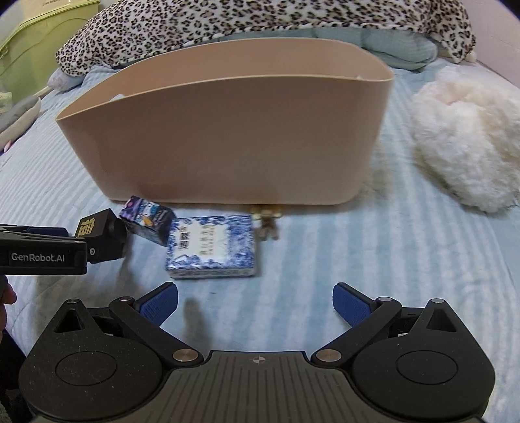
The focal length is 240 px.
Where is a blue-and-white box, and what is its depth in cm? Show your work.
Pixel: (214, 246)
Edge pixels: (167, 248), (255, 245)
Size in pixels = √((255 − 167)² + (248 − 245)²) = 88 px
Actual size ≈ 6.3 cm
Depth = focal length × actual size ÷ size in pixels = 240 × 6.3 ÷ 88 = 17.2 cm
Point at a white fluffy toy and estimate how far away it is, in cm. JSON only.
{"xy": [461, 156], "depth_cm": 16.8}
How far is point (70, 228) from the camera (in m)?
0.211
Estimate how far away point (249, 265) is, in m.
0.159
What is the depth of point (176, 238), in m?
0.171
